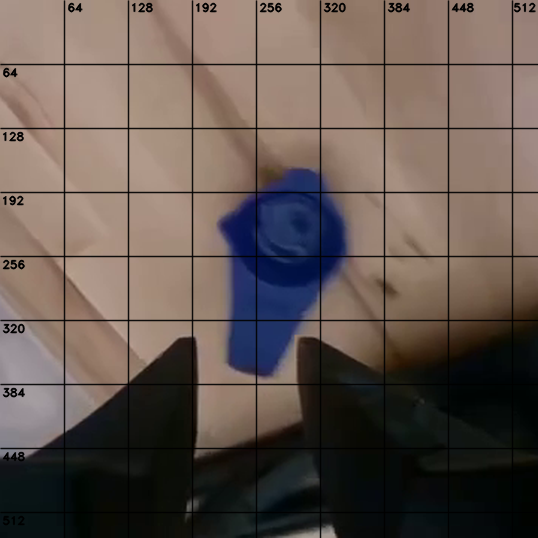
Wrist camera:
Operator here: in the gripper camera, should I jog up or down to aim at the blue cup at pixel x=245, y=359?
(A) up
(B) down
B
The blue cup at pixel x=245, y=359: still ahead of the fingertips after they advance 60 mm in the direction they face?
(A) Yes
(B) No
A
